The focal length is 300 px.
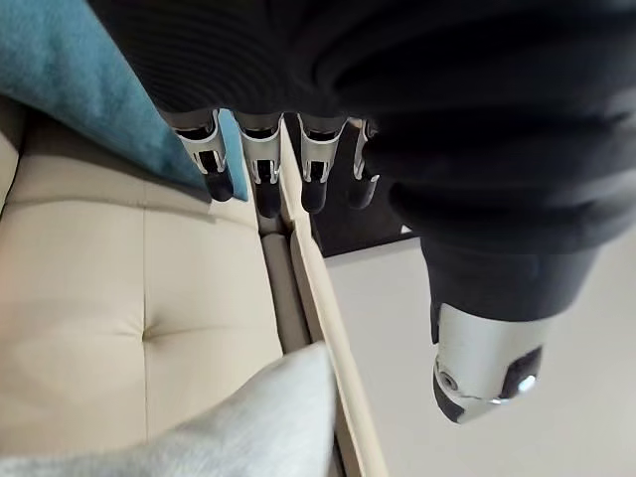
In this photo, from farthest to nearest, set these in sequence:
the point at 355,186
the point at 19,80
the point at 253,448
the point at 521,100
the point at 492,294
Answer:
the point at 19,80, the point at 355,186, the point at 253,448, the point at 492,294, the point at 521,100

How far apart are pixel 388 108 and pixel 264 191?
12.4cm

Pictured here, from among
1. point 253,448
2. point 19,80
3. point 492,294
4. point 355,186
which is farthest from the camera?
point 19,80

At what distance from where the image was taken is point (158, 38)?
6.5 cm

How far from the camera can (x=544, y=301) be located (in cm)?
7.7

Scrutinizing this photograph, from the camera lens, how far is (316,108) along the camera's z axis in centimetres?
8.2

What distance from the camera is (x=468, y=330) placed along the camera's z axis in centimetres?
9.1

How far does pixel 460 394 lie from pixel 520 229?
0.219ft

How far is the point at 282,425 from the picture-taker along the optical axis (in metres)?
0.14

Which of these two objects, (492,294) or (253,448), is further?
(253,448)

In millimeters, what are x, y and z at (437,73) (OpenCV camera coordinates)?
(21, -32, 55)

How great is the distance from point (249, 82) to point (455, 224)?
63 mm

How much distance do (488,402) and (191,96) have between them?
13.4 centimetres

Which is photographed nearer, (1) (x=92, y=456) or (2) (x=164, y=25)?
(2) (x=164, y=25)

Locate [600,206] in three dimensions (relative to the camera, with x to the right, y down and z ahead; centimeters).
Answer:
(5.7, -0.9, 6.3)

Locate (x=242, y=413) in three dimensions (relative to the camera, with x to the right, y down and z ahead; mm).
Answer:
(-36, 73, 132)

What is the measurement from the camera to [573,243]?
0.211 ft

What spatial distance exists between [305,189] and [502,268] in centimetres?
13.2

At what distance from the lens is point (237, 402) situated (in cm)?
13.7

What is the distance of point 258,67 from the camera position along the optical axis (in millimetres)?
72

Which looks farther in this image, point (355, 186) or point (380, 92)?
point (355, 186)

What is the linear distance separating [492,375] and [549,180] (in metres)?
0.07

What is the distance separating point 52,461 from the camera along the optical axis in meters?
0.08
